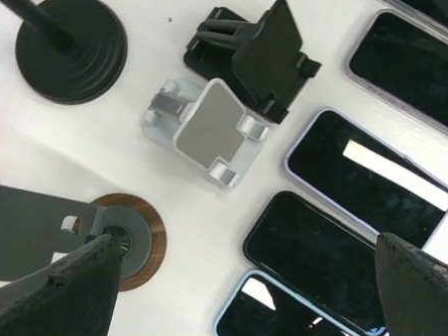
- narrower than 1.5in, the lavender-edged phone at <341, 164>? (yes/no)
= No.
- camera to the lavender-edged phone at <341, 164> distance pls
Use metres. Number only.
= 0.403
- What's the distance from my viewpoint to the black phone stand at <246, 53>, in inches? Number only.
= 13.0
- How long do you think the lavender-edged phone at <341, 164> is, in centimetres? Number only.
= 14.8
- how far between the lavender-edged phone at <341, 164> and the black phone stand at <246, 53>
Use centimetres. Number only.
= 13.9
